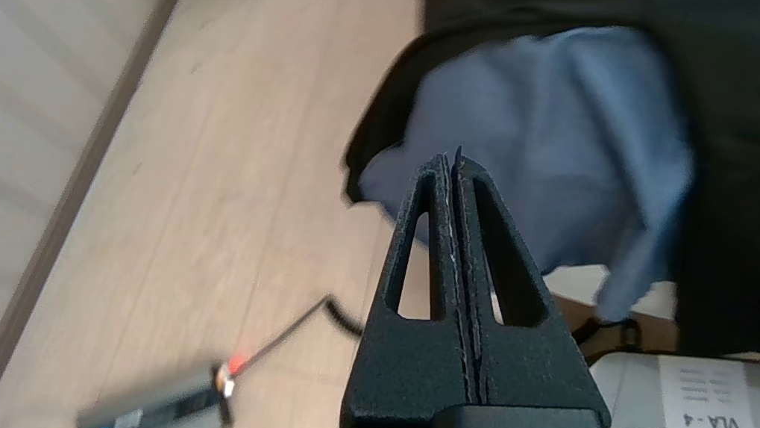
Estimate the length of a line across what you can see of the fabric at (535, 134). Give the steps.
Actual size ≈ 20.8 cm
Endpoints: (424, 79), (679, 205)
Apparent size = √((679 − 424)² + (205 − 79)²) = 284 px
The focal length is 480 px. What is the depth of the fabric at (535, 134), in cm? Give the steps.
Depth = focal length × actual size / apparent size = 480 × 20.8 / 284 = 35.2 cm
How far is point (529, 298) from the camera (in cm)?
9.0
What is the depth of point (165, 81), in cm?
106.3
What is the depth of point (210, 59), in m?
1.088
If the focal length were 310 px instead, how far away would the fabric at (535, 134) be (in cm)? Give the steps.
Depth = focal length × actual size / apparent size = 310 × 20.8 / 284 = 22.7 cm
